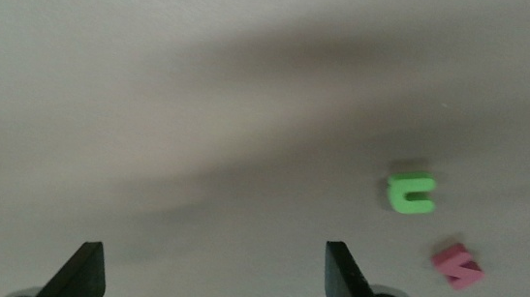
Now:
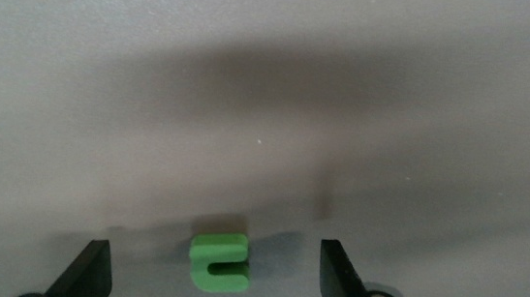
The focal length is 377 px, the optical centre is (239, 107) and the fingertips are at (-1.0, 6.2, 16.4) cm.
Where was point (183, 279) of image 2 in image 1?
[381, 206]
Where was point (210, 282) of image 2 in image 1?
[407, 206]
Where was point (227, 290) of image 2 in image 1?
[418, 211]
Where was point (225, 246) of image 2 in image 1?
[418, 179]
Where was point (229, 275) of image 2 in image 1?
[419, 200]
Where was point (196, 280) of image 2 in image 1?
[396, 205]
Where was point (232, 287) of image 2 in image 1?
[422, 209]
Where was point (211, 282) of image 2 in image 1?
[407, 205]
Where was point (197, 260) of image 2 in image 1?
[396, 191]
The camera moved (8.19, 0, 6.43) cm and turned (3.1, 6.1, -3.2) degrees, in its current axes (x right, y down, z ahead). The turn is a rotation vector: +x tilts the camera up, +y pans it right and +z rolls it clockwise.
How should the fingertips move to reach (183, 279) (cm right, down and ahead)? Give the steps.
In image 1: (381, 206)
Lens distortion: small
With the camera's turn undone = (381, 206) rotated by (-3.1, -6.1, 3.2) degrees = (333, 231)
Shift in x = 333 - 183 = 150 px
Pixels from centre = 333 - 239 = 94 px
Depth = (focal length × move right - pixels from centre × move ahead) / shift = (377 × 8.19 - 94 × 6.43) / 150 = (3087.63 - 604.42) / 150 = 2483.21 / 150 = 16.6 cm
Right of the camera = (x - centre x) × depth / focal length = (183 - 239) × 16.6 / 377 = -2.5 cm
Down from the camera = (y - centre y) × depth / focal length = (279 - 107) × 16.6 / 377 = 7.6 cm
Offset = (right, down, depth) - fingertips = (-2.5, 7.6, 16.6) - (-1.0, 6.2, 16.4) = (-1.5, 1.4, 0.2) cm
Between the fingers? maybe
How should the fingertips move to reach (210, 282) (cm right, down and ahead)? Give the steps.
In image 1: (407, 206)
Lens distortion: small
With the camera's turn undone = (407, 206) rotated by (-3.1, -6.1, 3.2) degrees = (357, 232)
Shift in x = 357 - 210 = 147 px
Pixels from centre = 357 - 239 = 118 px
Depth = (focal length × move right - pixels from centre × move ahead) / shift = (377 × 8.19 - 118 × 6.43) / 147 = (3087.63 - 758.74) / 147 = 2328.89 / 147 = 15.8 cm
Right of the camera = (x - centre x) × depth / focal length = (210 - 239) × 15.8 / 377 = -1.2 cm
Down from the camera = (y - centre y) × depth / focal length = (282 - 107) × 15.8 / 377 = 7.3 cm
Offset = (right, down, depth) - fingertips = (-1.2, 7.3, 15.8) - (-1.0, 6.2, 16.4) = (-0.2, 1.1, -0.6) cm
Between the fingers? maybe
